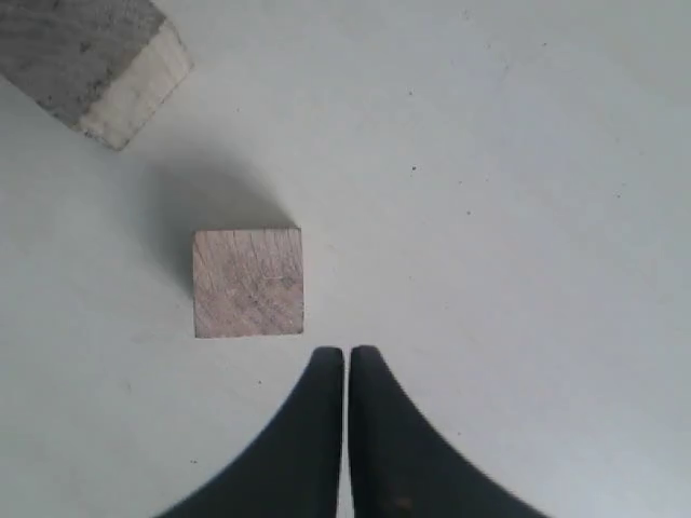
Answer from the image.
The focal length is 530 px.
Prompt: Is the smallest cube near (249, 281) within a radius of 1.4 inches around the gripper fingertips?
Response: no

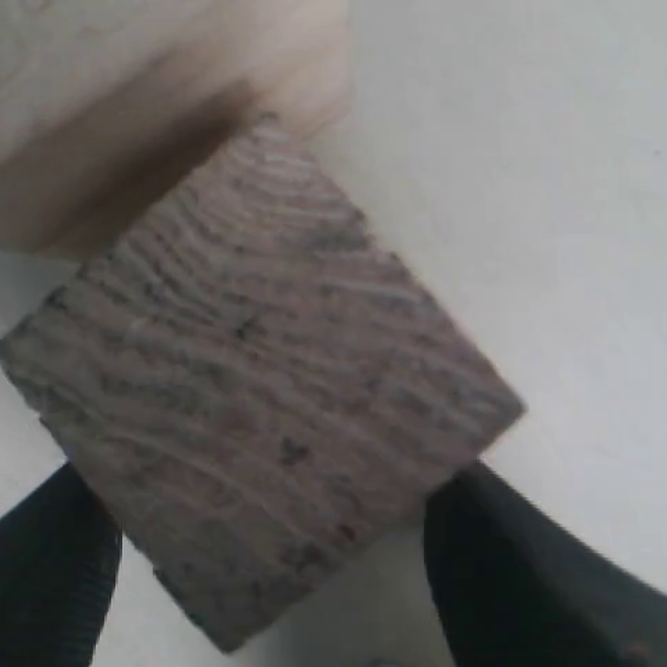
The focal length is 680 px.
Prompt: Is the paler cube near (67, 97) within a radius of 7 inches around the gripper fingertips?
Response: yes

